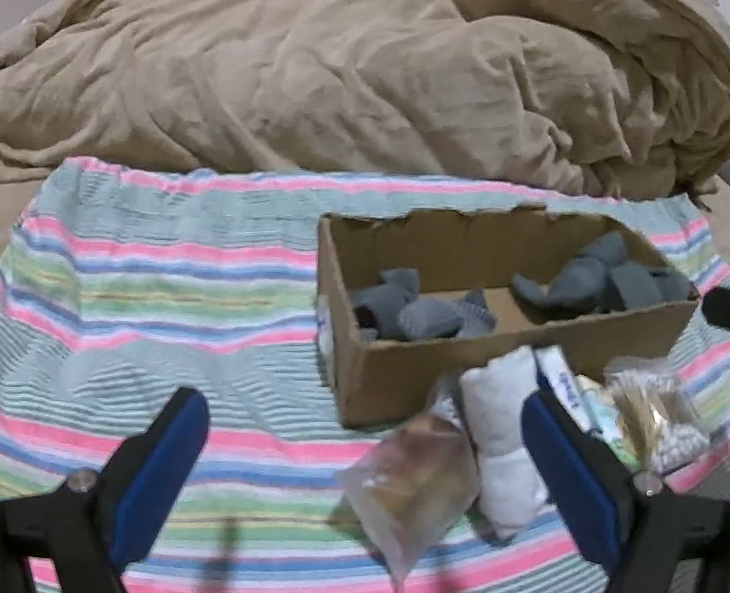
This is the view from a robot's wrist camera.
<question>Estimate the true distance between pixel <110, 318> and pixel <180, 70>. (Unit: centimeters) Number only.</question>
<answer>29.7</answer>
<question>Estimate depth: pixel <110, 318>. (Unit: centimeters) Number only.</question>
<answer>27.7</answer>
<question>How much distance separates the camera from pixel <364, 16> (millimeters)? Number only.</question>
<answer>494</answer>
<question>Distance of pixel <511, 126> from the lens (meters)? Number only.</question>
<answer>0.412</answer>
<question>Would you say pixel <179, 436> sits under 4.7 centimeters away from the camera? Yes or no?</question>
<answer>No</answer>
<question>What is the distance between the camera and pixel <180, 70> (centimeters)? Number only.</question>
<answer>39.6</answer>
